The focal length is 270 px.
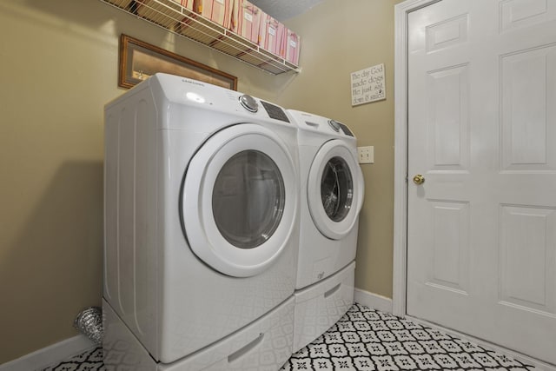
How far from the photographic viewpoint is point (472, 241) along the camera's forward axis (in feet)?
4.71

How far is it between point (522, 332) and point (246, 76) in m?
2.30

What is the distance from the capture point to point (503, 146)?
1336 millimetres

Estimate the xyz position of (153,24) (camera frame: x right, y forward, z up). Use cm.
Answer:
(-72, 154, 93)

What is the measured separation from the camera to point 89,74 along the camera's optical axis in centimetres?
130

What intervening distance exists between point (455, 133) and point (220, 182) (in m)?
1.34

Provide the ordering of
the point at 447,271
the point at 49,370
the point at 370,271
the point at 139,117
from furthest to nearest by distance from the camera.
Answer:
the point at 370,271 > the point at 447,271 > the point at 49,370 > the point at 139,117

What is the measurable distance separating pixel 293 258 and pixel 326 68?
1.53m

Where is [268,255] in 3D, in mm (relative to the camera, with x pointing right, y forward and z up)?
(-34, 1003, -266)

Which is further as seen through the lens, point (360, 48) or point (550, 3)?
point (360, 48)

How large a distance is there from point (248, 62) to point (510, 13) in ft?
5.26

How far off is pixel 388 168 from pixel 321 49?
1.07m

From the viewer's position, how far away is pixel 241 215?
3.29ft

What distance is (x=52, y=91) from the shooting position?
1.20 metres

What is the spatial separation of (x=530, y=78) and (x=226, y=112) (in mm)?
1458

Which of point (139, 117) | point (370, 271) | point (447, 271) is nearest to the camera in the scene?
point (139, 117)

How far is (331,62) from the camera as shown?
2.01 m

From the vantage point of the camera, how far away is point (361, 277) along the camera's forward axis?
1.84 meters

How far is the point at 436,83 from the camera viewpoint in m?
1.54

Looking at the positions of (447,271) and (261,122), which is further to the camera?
(447,271)

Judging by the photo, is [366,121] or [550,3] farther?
[366,121]

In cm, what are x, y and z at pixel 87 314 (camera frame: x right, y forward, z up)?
(-91, 126, -61)

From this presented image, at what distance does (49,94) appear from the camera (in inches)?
46.8
